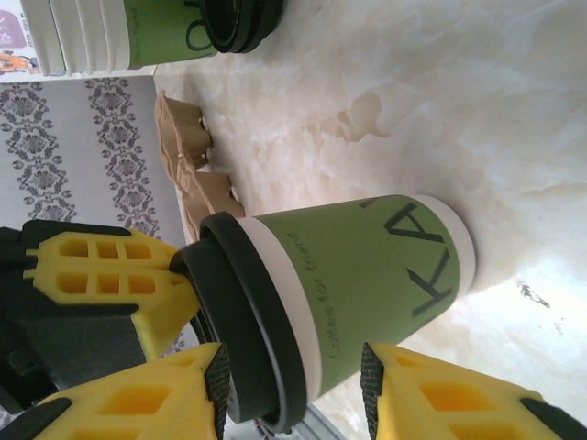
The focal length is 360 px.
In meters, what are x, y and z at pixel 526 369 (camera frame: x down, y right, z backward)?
(0.067, 0.107, -0.164)

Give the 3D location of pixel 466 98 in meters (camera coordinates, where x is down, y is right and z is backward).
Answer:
(-0.055, 0.076, -0.158)

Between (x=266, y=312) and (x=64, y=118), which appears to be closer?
(x=266, y=312)

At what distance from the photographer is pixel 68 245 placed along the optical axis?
0.468 ft

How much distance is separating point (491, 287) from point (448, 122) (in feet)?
0.26

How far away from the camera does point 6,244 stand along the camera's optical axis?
13.0 centimetres

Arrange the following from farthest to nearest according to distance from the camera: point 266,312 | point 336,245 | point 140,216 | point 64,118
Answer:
point 140,216 → point 64,118 → point 336,245 → point 266,312

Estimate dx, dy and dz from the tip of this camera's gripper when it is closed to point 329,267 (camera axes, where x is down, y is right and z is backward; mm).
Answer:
(-20, 12, -34)

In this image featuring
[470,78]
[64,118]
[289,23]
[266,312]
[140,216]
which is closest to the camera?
[266,312]

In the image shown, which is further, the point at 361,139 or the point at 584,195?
the point at 361,139

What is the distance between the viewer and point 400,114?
19.1cm

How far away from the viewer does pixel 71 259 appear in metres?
0.14

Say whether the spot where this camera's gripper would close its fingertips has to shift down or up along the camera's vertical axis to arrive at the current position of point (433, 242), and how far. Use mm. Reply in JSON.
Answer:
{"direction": "up", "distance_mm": 27}

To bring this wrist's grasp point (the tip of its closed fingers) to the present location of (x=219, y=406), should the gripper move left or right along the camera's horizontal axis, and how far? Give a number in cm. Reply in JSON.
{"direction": "left", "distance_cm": 1.9}

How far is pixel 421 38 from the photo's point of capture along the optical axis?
0.17m

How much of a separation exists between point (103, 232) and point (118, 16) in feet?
0.65

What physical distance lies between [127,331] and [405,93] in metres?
0.17

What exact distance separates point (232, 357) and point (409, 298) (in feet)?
0.24

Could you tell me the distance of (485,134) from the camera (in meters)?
0.15

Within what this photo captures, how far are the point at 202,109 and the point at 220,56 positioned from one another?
96 mm

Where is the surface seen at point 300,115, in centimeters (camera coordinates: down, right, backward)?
(-8.2, 0.5, -27.0)

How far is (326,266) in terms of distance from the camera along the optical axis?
0.418 feet

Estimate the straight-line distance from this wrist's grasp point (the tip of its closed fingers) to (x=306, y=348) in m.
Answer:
0.02

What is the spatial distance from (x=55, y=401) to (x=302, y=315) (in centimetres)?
7.0

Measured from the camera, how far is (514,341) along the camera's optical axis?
0.17 meters

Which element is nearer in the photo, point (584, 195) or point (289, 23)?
point (584, 195)

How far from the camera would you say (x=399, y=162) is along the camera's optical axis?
0.657 ft
